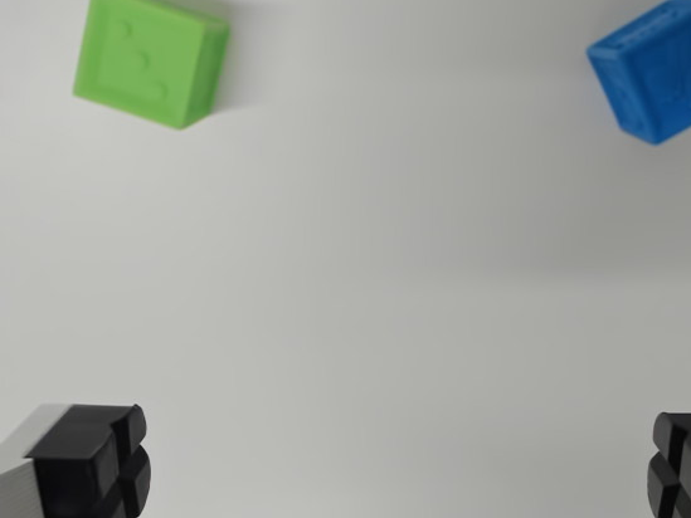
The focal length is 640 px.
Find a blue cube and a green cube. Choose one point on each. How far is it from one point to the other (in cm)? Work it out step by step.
Blue cube: pixel (667, 68), depth ~ 32.8 cm
Green cube: pixel (152, 54), depth ~ 31.5 cm
Gap in the image plane ~ 25.8 cm
Depth gap = 32.8 - 31.5 = 1.3 cm
Total distance = sqrt(gap in the image plane**2 + depth gap**2) = sqrt(25.8**2 + 1.3**2) = 25.8 cm
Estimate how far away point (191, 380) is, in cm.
42.9
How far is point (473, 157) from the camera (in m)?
0.39
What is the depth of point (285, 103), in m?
0.37
